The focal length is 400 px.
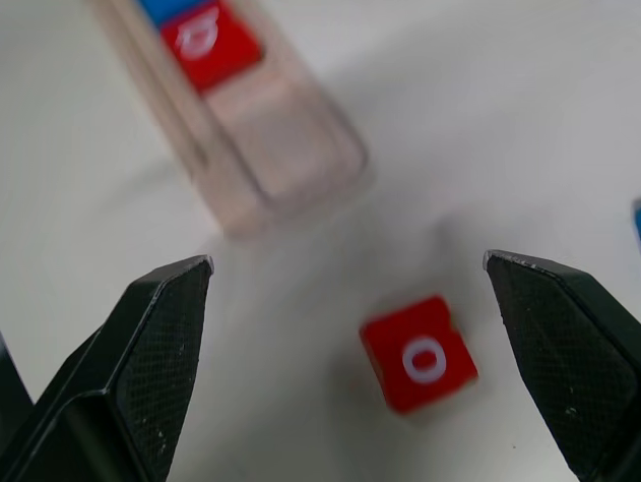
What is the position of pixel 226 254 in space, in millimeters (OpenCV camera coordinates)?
(-40, 6, 168)

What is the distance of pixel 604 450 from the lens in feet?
0.21

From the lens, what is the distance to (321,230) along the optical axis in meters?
0.17

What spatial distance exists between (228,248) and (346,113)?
0.271ft

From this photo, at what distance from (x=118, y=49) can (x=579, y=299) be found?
0.21m

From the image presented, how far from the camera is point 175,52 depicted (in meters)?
0.18

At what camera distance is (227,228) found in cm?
17.1

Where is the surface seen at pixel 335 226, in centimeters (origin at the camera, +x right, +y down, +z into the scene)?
(0.6, -0.6, 17.0)

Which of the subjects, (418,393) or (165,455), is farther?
(418,393)

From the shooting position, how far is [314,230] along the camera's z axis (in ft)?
0.56

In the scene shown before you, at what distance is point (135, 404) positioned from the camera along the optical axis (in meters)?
0.06

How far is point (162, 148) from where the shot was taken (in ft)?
0.59

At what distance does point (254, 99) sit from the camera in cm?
18.2

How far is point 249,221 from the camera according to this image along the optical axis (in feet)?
0.56

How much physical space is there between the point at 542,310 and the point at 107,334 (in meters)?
0.08

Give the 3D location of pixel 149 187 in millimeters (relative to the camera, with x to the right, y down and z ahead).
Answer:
(-76, -24, 176)

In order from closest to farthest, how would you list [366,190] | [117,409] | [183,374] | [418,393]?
[117,409], [183,374], [418,393], [366,190]

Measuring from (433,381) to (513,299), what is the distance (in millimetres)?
49

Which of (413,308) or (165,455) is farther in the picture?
(413,308)

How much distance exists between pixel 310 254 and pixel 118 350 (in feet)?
0.36

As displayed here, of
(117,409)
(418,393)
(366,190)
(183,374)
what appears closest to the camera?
(117,409)

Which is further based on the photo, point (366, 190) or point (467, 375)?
point (366, 190)
